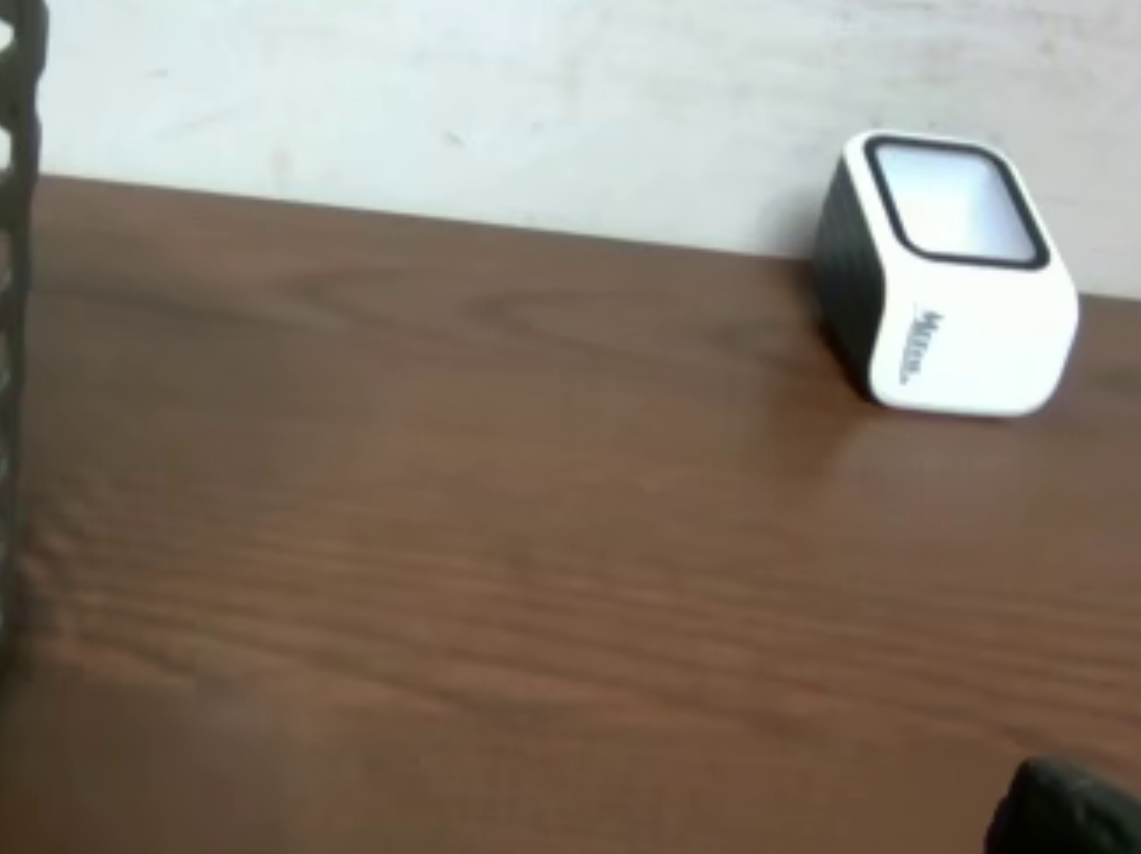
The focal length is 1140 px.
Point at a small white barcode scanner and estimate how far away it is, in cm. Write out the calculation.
Location: (946, 288)
Endpoints: (813, 260), (1074, 289)
Apparent size = sqrt((1074 - 813)^2 + (289 - 260)^2) = 263 px
Actual size ≈ 11.8 cm
Depth = focal length * actual size / apparent size = 1140 * 11.8 / 263 = 51.1 cm
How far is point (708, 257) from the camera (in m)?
0.609
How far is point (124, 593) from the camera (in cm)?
34.4
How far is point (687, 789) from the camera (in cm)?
30.7
